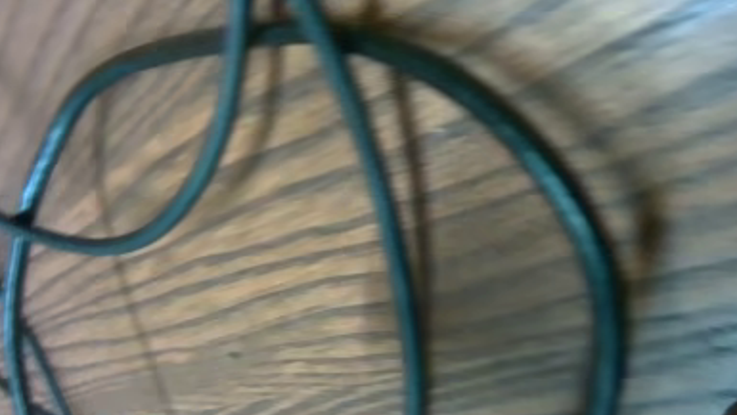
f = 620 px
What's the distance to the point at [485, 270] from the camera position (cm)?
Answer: Somewhere near 10 cm.
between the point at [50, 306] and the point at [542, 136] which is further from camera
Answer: The point at [50, 306] is deeper.
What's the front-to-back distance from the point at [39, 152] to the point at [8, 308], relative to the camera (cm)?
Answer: Depth difference is 7 cm.
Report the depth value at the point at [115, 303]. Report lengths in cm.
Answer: The point at [115, 303] sits about 20 cm away.
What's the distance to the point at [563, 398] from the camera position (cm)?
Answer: Close to 10 cm.
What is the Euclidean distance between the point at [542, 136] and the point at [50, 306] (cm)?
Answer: Looks like 21 cm.
